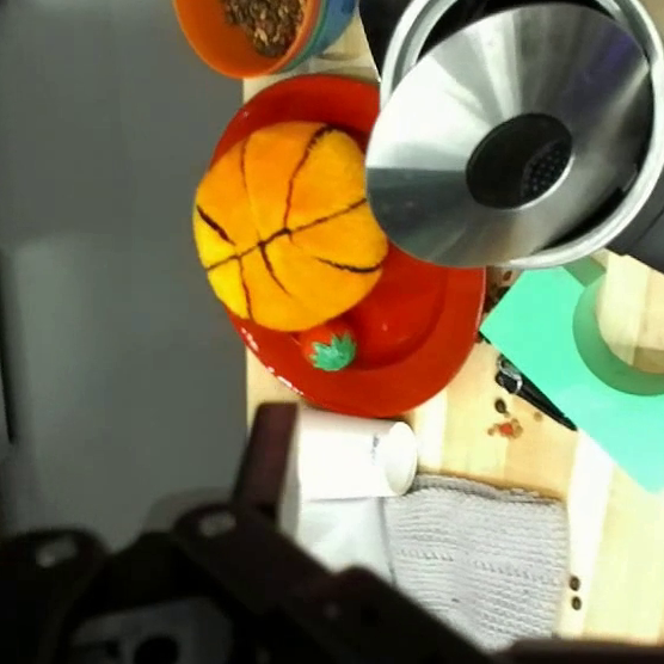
1. In a horizontally flipped copy of this photo, which side of the round orange toy would the lid be on: right or left? Return JSON.
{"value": "left"}
2. If the lid were shoved sideways into the round orange toy, which side of the lid would take the hit, right or left, as the camera sees it? Return JSON.
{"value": "left"}
3. Does the round orange toy fail to be farther from the camera than the lid? Return JSON.
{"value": "no"}
